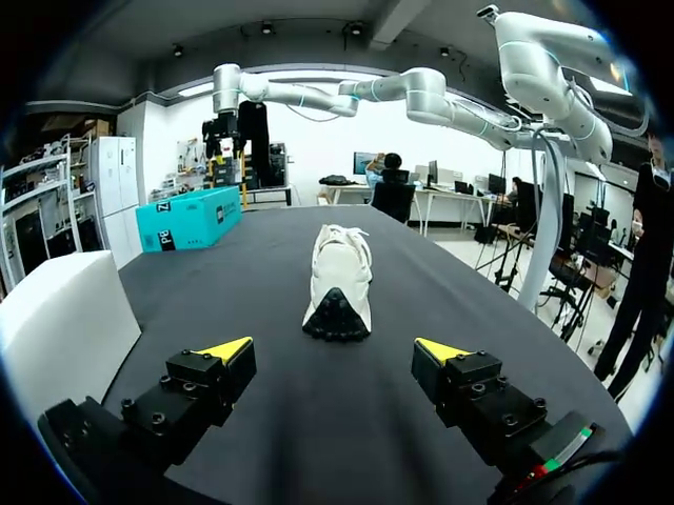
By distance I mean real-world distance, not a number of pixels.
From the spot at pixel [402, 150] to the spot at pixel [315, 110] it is 1.57 m.
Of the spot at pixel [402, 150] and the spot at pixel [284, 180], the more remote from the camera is the spot at pixel [402, 150].
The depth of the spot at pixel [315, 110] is 2.90 m.
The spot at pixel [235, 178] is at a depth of 2.74 m.
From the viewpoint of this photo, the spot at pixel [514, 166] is 3.52 m away.
